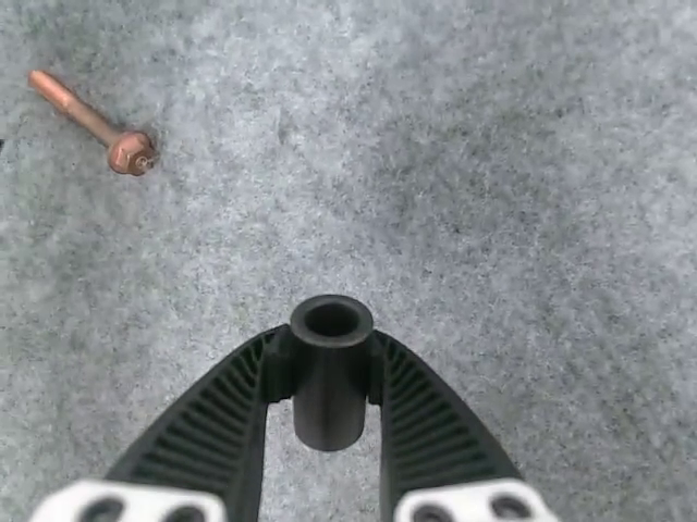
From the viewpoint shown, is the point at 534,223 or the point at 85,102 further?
the point at 85,102

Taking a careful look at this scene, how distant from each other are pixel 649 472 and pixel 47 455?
0.26m

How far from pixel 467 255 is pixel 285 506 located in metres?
0.13

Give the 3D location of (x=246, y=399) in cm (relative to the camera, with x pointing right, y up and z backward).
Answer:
(-2.3, -2.9, -10.3)

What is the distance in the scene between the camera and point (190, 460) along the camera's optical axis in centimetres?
8.4

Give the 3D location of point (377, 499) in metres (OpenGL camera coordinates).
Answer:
(0.007, -0.095, -0.197)

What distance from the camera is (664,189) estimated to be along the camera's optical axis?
177 millimetres

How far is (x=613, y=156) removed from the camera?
18.1 cm

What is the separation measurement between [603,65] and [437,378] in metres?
0.14

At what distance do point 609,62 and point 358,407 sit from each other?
0.15 m

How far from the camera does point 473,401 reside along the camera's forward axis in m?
0.19

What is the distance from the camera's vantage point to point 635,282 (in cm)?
17.9

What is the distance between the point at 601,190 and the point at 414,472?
140 mm

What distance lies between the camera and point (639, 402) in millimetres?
178

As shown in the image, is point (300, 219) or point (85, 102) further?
point (85, 102)

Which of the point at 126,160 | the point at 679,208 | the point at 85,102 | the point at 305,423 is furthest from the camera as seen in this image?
the point at 85,102

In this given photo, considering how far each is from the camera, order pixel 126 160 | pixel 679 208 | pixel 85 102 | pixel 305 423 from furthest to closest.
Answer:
pixel 85 102 > pixel 126 160 > pixel 679 208 > pixel 305 423

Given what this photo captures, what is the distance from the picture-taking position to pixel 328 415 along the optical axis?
125 millimetres

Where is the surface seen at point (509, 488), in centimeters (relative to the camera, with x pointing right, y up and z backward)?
(2.3, -3.5, -7.7)

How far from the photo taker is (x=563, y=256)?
184mm

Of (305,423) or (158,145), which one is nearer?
(305,423)

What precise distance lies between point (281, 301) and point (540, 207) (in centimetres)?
11.0

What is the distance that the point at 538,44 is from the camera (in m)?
0.19
